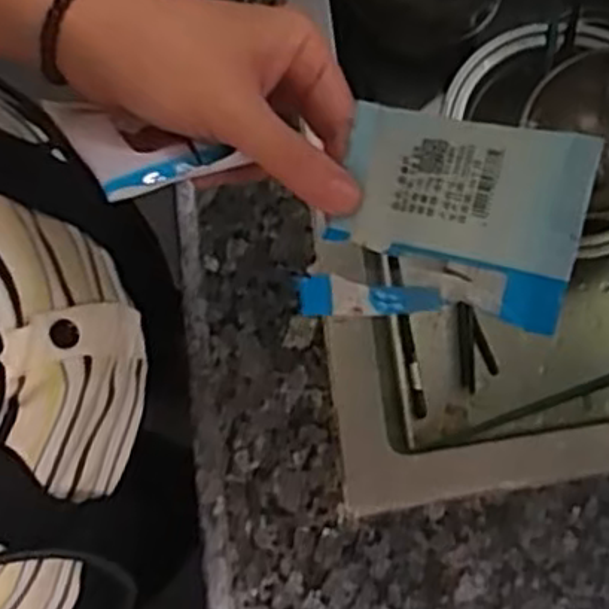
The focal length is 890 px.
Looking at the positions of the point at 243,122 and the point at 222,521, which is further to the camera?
the point at 222,521

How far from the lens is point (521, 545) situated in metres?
0.47

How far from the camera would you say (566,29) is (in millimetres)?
668

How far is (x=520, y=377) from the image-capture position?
0.68 meters

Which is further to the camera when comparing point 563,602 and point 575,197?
point 563,602

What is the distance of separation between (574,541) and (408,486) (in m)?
0.09

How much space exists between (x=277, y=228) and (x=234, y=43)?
20.4 centimetres

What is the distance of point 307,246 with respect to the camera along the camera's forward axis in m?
0.52

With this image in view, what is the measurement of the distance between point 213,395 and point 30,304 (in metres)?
0.14

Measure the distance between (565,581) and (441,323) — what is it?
10.66 inches

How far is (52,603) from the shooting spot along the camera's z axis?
1.423 feet

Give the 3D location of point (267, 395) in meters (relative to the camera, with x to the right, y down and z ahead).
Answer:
(-0.019, 0.049, 0.502)

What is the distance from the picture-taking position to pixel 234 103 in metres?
0.32

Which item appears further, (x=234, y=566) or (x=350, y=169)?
(x=234, y=566)

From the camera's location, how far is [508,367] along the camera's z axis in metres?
0.68

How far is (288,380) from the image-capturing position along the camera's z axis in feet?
1.65

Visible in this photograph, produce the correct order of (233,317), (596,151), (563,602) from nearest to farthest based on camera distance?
(596,151), (563,602), (233,317)

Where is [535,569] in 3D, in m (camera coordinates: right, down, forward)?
(0.122, 0.139, 0.466)

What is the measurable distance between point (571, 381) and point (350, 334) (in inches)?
9.87

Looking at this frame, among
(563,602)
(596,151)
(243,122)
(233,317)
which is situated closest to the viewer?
(596,151)

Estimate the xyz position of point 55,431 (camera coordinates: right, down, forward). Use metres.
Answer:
(-0.098, 0.050, 0.384)

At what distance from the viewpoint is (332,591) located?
18.79 inches

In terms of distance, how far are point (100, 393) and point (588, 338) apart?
0.40 meters
